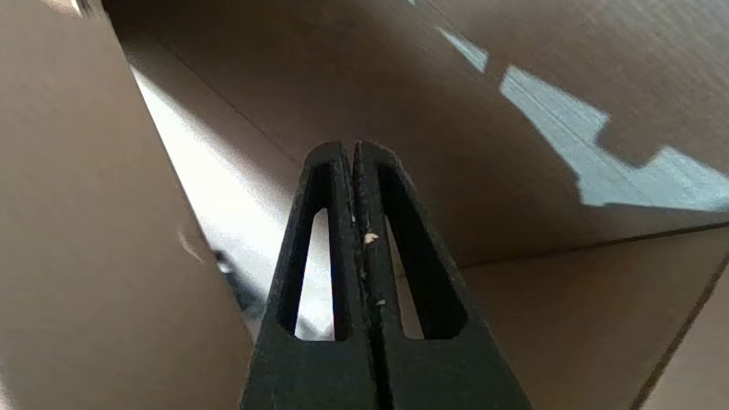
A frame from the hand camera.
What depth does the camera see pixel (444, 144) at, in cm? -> 20.7 cm
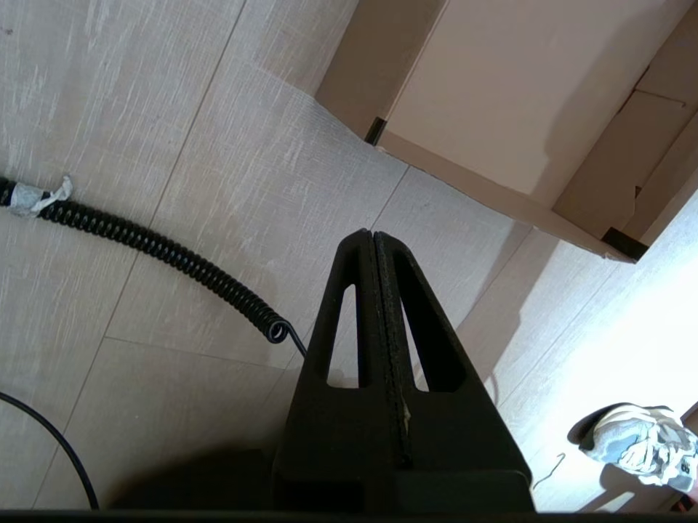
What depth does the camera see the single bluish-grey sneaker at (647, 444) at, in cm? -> 85.4 cm
